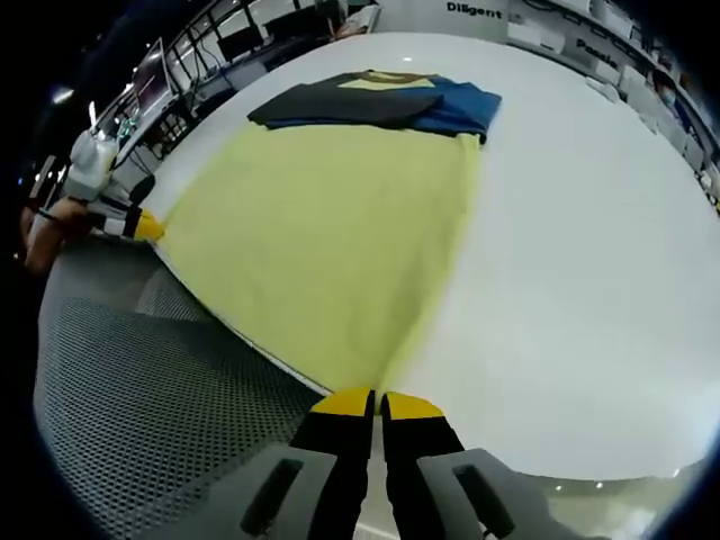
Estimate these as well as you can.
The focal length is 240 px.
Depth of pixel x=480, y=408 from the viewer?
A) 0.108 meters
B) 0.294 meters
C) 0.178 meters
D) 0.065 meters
A

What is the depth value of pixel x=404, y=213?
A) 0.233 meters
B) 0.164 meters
B

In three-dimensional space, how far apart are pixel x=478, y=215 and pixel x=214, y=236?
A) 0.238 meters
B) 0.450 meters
A

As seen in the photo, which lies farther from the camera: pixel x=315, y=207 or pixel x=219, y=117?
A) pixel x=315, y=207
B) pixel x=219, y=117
B

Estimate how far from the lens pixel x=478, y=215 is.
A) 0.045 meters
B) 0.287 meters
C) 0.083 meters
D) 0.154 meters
D

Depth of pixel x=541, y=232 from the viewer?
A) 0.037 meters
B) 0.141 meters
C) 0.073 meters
B

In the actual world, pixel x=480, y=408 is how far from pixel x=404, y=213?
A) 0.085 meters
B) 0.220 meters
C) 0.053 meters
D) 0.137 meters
D

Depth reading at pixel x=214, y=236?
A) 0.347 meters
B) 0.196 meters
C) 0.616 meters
B

